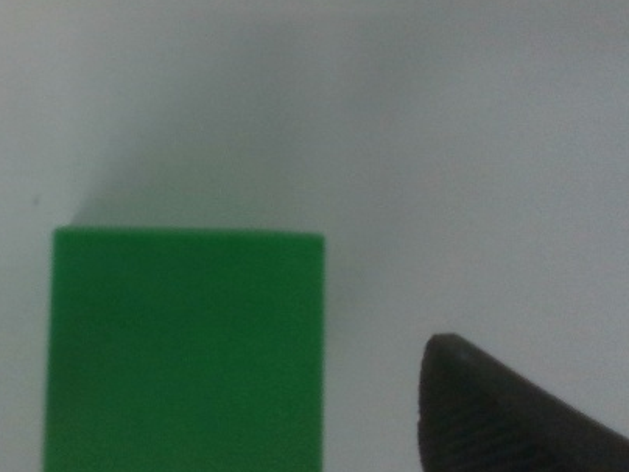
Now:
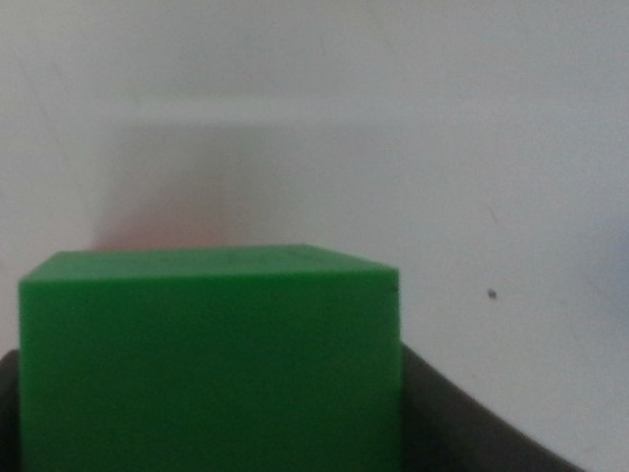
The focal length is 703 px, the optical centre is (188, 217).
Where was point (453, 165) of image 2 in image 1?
out of view
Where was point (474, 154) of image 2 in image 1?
out of view
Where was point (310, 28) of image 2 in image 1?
out of view
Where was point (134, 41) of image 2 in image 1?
out of view
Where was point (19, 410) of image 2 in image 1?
on the gripper
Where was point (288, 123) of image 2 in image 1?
out of view
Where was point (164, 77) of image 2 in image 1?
out of view
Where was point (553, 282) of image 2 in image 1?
out of view
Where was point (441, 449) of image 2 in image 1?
on the gripper
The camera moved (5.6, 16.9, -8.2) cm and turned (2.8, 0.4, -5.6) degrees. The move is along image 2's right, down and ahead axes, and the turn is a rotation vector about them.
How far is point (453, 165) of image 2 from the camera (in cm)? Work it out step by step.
Match in image 1: out of view, so can't triangulate
Estimated depth ≈ 26.1 cm
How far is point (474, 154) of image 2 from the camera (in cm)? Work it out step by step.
Match in image 1: out of view, so can't triangulate
Estimated depth ≈ 26.2 cm
